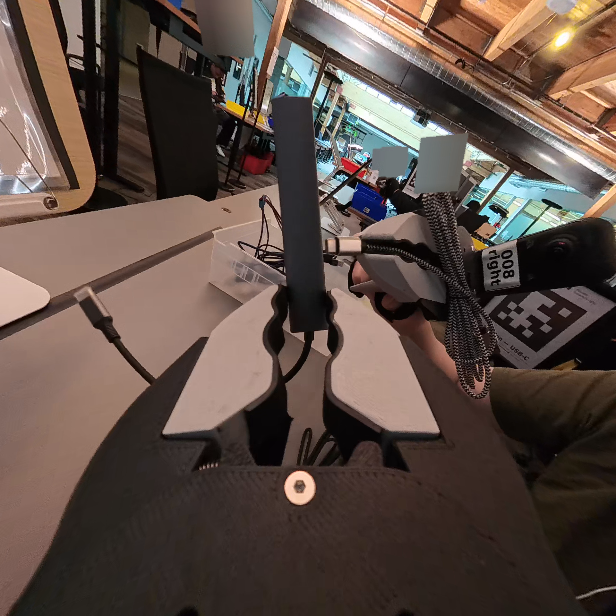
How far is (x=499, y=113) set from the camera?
4697 mm

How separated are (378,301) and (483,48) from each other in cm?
669.2

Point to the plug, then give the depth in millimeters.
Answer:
(343, 246), 146 millimeters

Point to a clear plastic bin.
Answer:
[240,266]

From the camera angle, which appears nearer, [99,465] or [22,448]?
[99,465]

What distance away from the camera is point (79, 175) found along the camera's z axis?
280 millimetres

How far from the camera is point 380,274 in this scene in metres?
0.163

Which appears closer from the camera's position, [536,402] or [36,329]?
[36,329]

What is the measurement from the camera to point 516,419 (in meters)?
0.356

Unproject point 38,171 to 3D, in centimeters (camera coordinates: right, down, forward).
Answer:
(-25.3, -12.8, 24.2)

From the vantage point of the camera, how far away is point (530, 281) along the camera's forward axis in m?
0.203

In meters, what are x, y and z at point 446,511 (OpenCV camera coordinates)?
(0.025, 0.037, 0.047)

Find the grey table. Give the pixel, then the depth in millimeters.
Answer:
(100, 366), 287 millimeters

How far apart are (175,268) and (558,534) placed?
0.645m

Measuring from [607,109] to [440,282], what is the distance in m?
7.206

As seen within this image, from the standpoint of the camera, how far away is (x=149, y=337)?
1.120 feet

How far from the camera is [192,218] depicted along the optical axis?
2.177ft

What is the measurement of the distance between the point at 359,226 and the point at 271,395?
1.721 meters

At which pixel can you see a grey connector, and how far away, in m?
(93, 305), 0.148 m

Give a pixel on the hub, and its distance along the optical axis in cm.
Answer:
[298,206], 13.4 cm

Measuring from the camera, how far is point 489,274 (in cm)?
23.2

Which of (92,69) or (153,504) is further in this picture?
(92,69)
